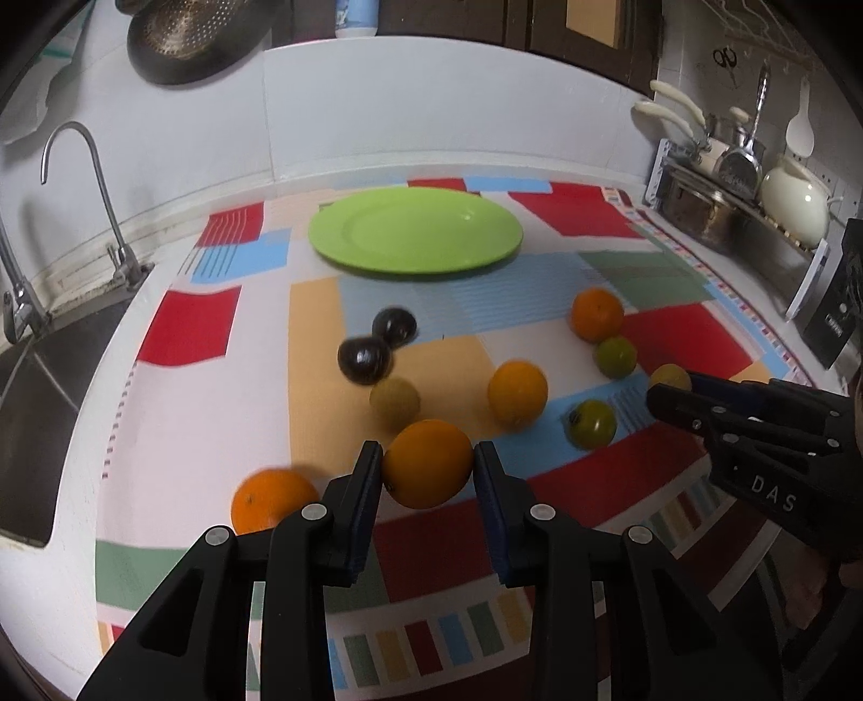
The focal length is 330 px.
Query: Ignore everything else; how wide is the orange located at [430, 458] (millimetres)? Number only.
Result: 33
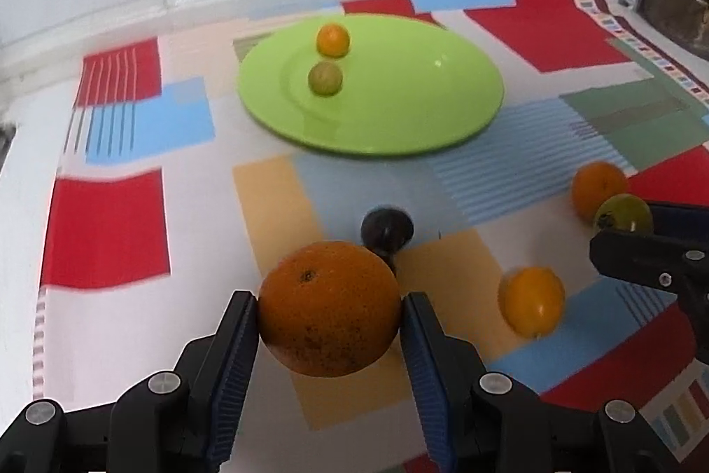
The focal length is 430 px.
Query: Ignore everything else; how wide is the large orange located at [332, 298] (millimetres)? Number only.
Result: 39
